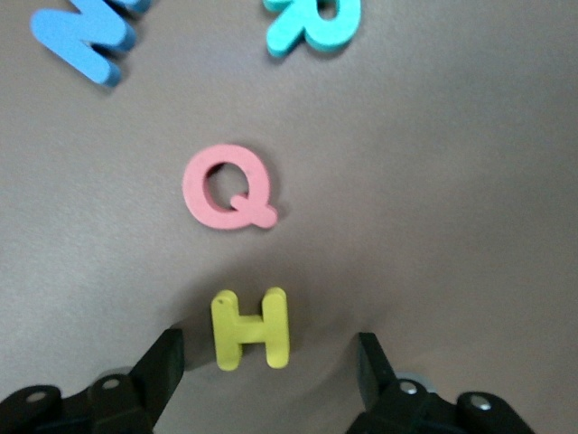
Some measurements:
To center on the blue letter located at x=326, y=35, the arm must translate right.
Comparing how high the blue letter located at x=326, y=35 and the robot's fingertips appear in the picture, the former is higher.
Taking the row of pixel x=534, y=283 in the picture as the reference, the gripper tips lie below it.
